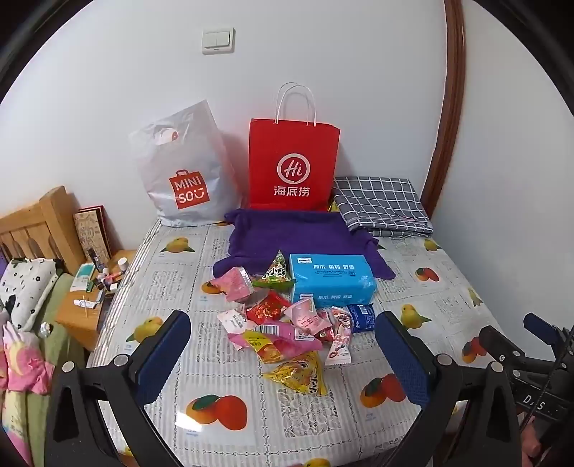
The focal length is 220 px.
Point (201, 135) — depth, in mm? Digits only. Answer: 417
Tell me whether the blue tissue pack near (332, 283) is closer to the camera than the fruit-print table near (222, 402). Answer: No
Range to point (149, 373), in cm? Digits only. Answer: 6.2
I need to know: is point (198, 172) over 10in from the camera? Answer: Yes
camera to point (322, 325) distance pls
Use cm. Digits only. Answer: 32.5
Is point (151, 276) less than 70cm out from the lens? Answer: Yes
